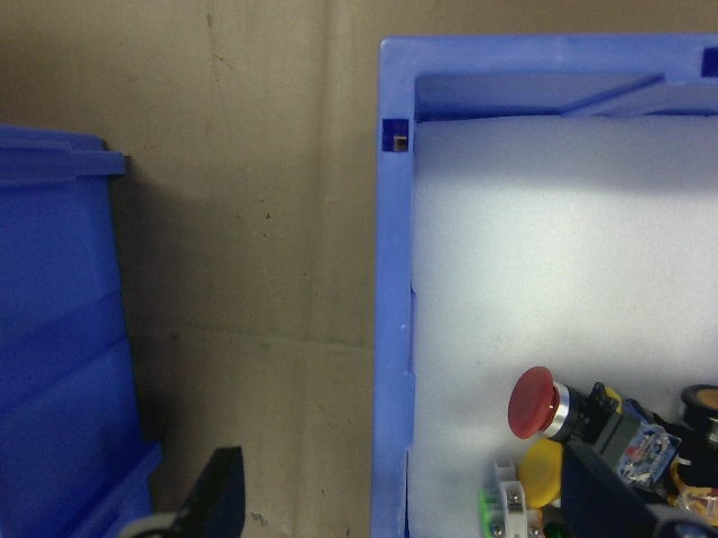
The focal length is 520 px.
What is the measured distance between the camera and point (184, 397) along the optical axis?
0.330 m

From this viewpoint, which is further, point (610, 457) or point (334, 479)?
point (334, 479)

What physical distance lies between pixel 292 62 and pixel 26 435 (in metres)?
0.224

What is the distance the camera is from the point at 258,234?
0.999ft

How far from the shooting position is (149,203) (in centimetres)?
30.8

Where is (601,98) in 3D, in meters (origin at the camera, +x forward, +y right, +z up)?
(0.205, 0.094, 0.068)

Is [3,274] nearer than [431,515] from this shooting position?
Yes

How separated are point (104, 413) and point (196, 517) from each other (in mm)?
217

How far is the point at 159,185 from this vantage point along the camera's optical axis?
305 mm

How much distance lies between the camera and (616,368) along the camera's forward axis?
28.0 cm

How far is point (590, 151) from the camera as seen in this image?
0.264 m

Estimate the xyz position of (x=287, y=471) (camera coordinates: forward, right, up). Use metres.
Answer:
(0.331, -0.048, -0.130)

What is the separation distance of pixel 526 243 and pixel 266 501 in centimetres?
23.1

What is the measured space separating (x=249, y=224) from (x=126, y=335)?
0.108 meters

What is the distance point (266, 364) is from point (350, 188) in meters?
0.120

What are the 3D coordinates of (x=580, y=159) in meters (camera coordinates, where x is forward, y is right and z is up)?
(0.265, 0.111, 0.056)

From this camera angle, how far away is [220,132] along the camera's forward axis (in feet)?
0.968

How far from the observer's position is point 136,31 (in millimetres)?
289

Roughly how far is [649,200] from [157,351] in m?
0.295

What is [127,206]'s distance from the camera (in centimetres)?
31.0

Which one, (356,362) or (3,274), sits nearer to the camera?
(3,274)
